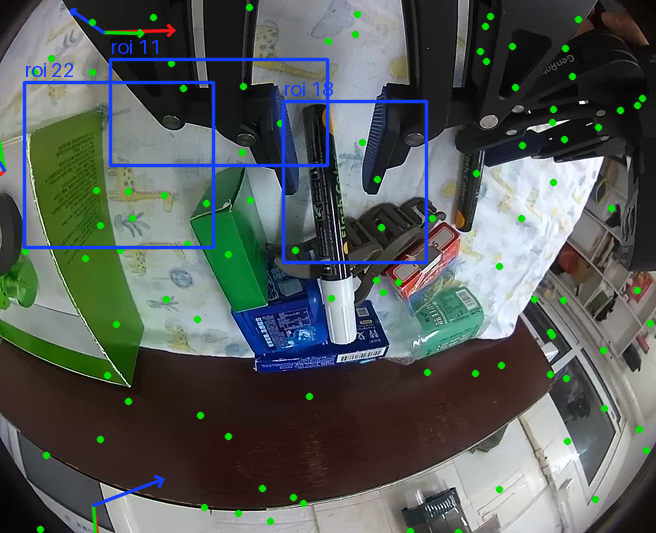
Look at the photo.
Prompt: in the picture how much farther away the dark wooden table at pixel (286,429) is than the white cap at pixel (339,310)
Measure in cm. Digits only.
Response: 3.6

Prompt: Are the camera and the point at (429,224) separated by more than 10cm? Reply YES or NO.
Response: YES.

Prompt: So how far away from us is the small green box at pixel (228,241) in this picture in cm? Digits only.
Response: 10.3

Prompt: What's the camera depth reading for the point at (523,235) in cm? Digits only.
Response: 24.4

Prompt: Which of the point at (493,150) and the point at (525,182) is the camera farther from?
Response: point at (525,182)

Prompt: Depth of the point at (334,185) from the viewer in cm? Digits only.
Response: 12.5

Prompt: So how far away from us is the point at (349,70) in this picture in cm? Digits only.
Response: 11.7

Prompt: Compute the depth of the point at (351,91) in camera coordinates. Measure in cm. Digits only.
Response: 12.6

